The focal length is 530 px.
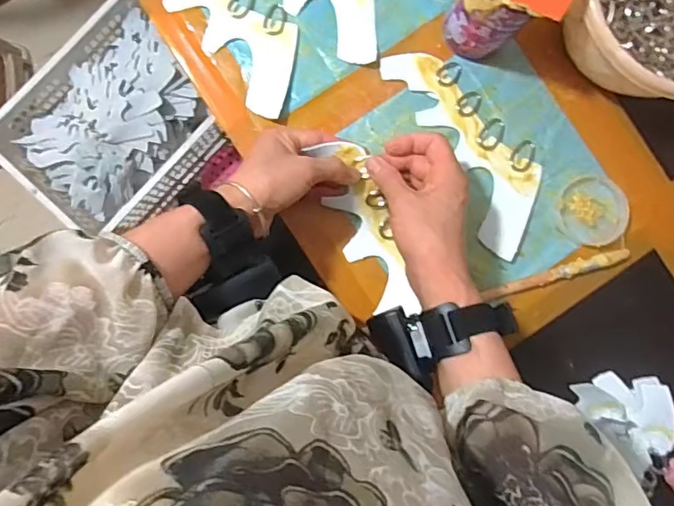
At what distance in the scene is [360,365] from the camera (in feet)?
1.02

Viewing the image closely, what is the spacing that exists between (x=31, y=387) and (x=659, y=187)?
542mm

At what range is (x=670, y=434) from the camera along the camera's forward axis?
511 mm

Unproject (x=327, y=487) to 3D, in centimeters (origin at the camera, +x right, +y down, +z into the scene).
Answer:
(-0.5, 9.0, 21.7)

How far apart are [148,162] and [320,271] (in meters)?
0.71

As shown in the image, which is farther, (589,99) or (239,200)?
(589,99)

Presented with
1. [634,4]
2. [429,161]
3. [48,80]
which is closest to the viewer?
[429,161]

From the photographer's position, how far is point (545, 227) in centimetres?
52.2

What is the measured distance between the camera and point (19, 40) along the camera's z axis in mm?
1102

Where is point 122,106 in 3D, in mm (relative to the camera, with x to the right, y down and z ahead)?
(-417, -285, 974)

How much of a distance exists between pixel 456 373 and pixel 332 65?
300mm

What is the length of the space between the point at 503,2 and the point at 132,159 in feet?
2.78

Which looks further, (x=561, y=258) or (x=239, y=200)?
(x=561, y=258)

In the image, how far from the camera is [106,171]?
3.312 feet

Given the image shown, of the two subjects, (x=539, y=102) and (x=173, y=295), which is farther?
(x=539, y=102)

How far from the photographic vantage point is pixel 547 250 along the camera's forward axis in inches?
20.70

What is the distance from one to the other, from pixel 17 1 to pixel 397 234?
3.765 ft

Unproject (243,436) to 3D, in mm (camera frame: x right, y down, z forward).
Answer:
(-38, 72, 215)

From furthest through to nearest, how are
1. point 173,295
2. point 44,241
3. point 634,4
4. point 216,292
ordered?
point 634,4 > point 216,292 > point 173,295 > point 44,241

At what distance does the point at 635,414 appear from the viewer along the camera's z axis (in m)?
0.51

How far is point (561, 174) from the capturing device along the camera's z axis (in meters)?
0.52

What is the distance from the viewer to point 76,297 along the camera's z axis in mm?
303

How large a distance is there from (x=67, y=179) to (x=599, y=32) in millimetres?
948
